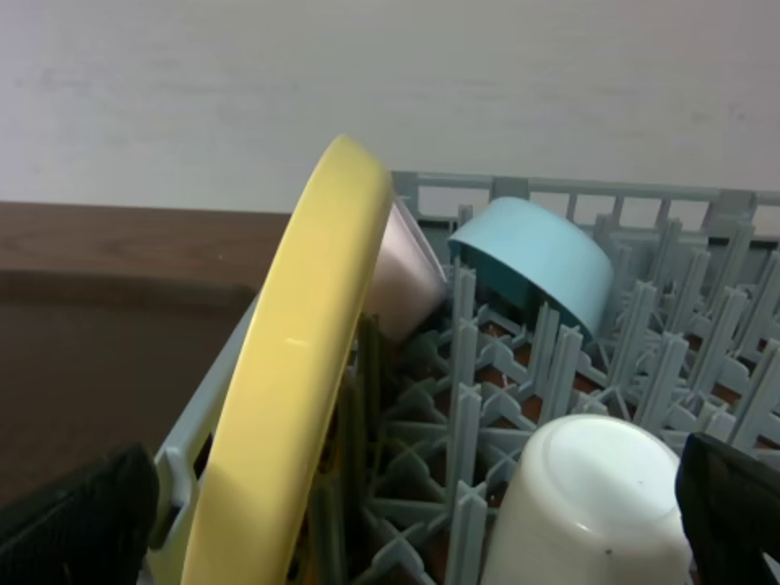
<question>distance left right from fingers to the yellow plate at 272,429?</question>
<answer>3.3 centimetres left</answer>
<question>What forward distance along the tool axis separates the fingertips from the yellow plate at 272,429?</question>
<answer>roughly 3.1 centimetres</answer>
